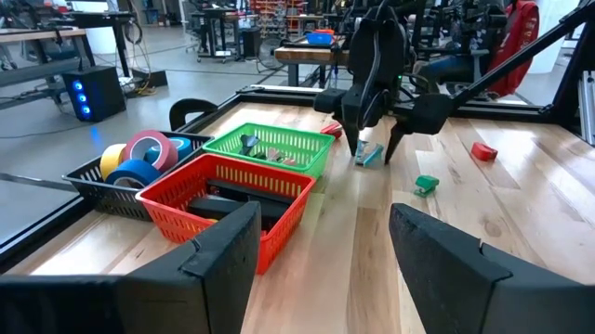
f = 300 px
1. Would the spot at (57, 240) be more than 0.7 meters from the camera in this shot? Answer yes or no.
No
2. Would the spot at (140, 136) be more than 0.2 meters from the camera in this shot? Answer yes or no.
Yes
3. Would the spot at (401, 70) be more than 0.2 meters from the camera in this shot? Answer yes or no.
Yes
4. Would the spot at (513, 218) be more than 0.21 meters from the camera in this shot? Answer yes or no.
Yes
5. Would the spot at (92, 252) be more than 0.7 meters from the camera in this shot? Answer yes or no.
No
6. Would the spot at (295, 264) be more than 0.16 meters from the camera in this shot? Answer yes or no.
Yes
